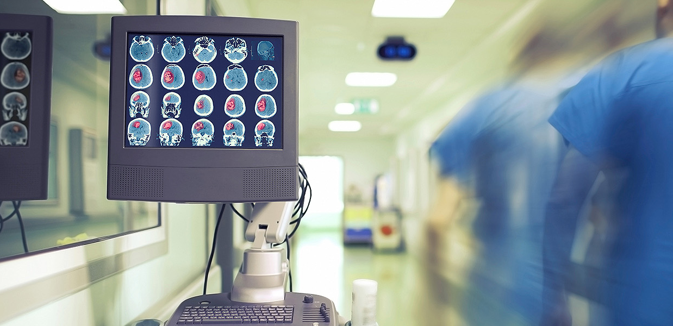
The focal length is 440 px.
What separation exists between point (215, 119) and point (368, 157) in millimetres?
11390

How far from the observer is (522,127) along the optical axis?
4.11m

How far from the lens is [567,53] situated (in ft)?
10.5

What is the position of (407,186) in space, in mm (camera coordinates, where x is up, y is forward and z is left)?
(-526, 9996, -1625)

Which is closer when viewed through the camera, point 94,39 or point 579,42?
point 94,39

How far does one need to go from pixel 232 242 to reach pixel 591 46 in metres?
2.45

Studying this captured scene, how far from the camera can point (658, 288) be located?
5.32 ft

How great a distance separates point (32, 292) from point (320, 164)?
37.3 ft

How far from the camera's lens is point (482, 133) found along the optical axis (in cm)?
555

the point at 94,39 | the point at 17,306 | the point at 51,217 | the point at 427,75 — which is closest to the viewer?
the point at 17,306

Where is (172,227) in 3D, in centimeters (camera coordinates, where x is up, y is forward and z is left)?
(-22, 155, 57)

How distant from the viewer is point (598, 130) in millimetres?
2021

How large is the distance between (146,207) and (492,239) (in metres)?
4.56

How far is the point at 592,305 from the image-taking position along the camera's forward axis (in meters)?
2.43

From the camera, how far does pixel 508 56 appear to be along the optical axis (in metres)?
4.69

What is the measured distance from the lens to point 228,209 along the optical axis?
2372 millimetres

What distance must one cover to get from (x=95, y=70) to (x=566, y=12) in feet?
10.9

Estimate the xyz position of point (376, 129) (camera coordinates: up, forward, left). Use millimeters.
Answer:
(829, 10861, -995)

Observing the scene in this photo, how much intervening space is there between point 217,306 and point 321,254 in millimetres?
6751

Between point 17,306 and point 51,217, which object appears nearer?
point 17,306

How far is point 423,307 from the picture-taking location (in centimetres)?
414

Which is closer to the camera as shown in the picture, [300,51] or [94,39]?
[94,39]

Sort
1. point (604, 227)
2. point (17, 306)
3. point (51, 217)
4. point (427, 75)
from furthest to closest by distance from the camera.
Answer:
point (427, 75) → point (604, 227) → point (51, 217) → point (17, 306)
